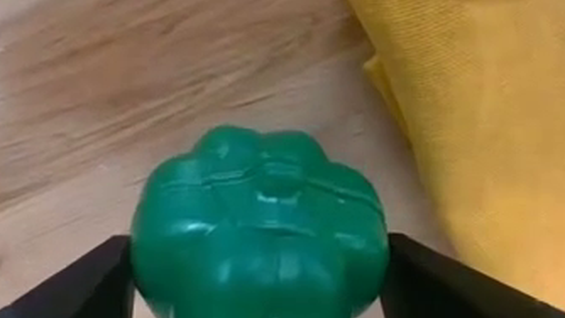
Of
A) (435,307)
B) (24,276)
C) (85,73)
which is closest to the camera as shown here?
(435,307)

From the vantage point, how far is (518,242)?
12.6cm

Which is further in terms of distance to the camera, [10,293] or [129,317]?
[10,293]

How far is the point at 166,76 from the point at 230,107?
0.59 inches

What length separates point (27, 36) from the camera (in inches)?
4.07

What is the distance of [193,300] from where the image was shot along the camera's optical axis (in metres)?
0.088

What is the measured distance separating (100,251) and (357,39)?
0.064 m

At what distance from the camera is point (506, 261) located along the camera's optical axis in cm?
12.8

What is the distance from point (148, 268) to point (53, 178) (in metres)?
0.042

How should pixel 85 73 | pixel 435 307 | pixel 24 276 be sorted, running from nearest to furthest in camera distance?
pixel 435 307 < pixel 85 73 < pixel 24 276

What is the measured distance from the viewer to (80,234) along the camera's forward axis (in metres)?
0.127

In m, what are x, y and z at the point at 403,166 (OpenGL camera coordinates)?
(0.027, -0.002, -0.128)

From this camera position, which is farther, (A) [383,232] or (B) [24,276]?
(B) [24,276]

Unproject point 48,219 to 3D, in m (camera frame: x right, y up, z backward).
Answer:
(-0.055, -0.014, -0.124)

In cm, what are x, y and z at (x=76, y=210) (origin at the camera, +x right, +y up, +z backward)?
(-4.8, -1.2, -12.4)

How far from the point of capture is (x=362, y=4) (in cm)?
9.1

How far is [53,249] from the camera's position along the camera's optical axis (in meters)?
0.128

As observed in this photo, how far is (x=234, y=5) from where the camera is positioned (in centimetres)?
10.6

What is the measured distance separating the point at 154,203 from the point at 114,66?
3.3 centimetres

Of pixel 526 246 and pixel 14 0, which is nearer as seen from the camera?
pixel 14 0

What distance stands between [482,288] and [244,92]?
5.8cm

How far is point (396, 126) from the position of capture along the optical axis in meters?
0.123

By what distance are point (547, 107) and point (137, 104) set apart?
0.080m
